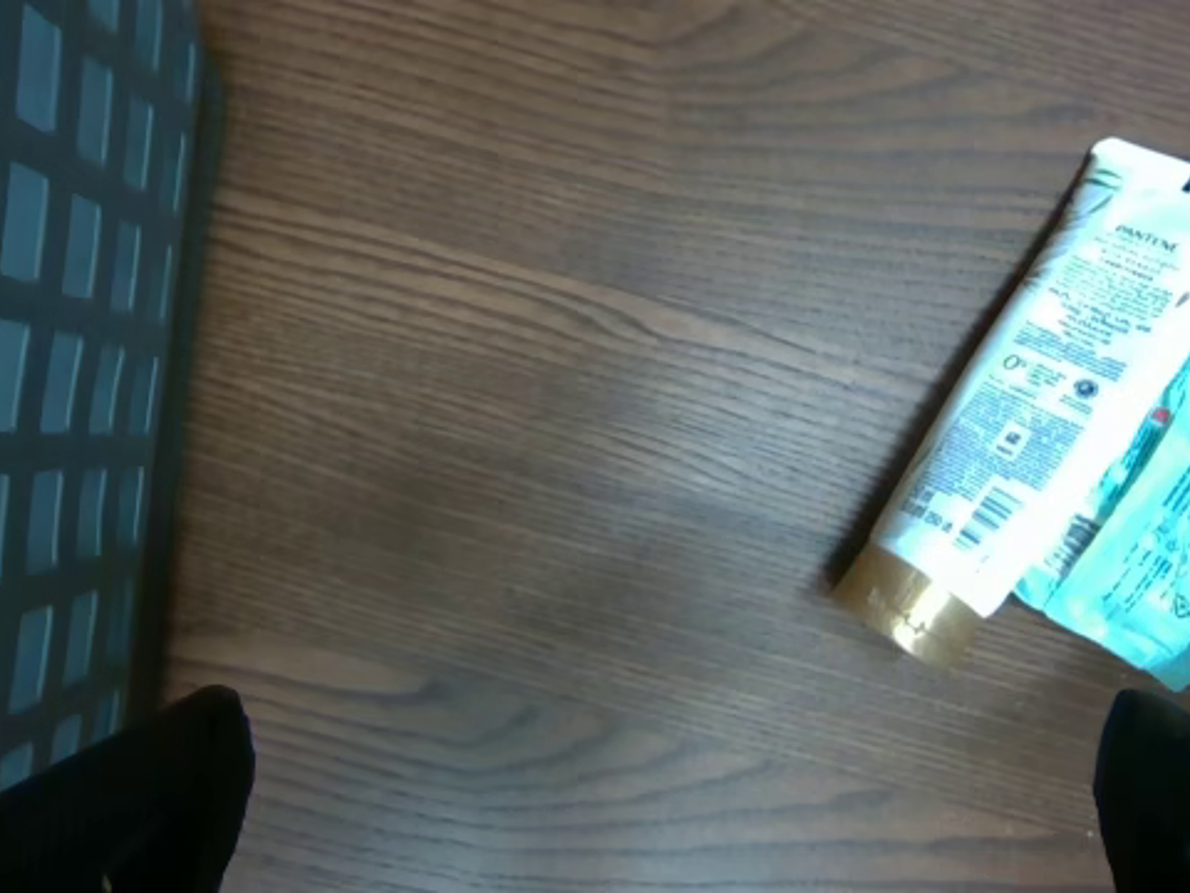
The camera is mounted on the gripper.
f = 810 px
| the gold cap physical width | 0.023 m |
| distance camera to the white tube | 0.289 m |
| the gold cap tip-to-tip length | 0.046 m |
